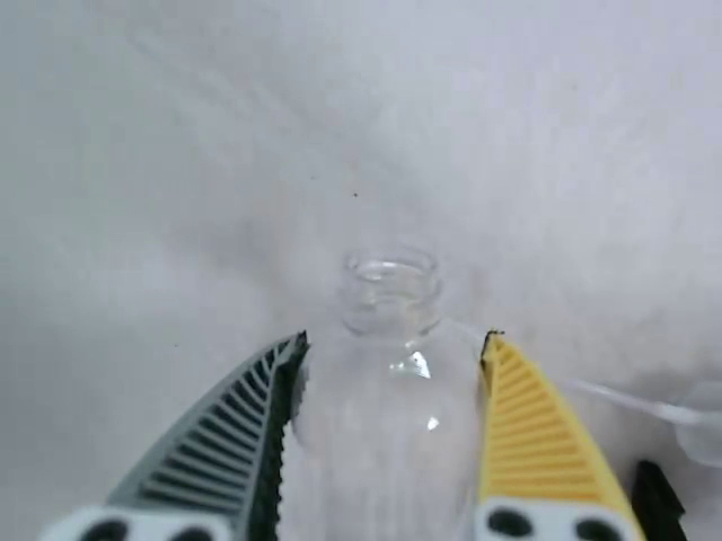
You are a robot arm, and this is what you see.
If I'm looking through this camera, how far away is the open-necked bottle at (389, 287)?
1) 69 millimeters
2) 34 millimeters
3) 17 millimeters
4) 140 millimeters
4) 140 millimeters
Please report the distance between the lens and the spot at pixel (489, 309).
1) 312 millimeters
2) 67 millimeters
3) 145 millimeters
3) 145 millimeters
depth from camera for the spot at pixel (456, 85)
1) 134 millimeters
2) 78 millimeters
1) 134 millimeters
